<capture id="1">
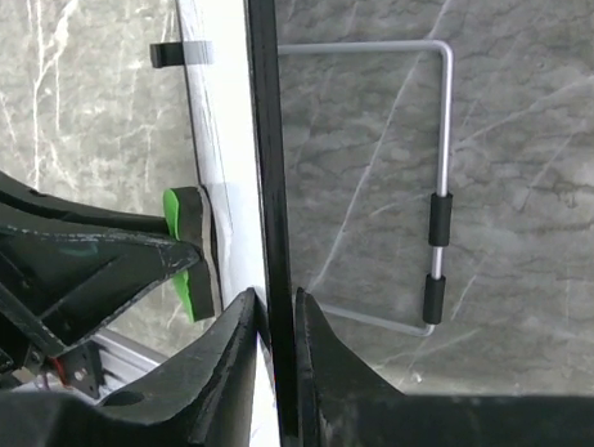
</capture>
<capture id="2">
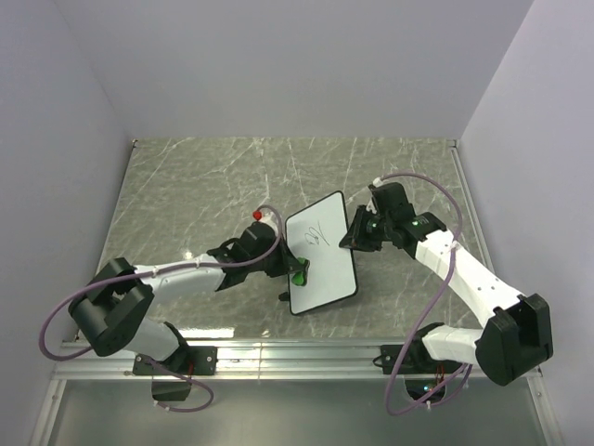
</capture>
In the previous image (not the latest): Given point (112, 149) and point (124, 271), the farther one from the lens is point (112, 149).
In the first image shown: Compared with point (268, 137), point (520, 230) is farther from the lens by 13.0 cm.
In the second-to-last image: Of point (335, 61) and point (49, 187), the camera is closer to point (335, 61).
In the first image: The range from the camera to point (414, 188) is 26.0 cm.
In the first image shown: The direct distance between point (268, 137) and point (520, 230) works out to 17.2 cm.
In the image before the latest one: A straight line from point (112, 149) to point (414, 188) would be 23.7 cm long.
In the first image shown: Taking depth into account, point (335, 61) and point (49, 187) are 30.7 cm apart.
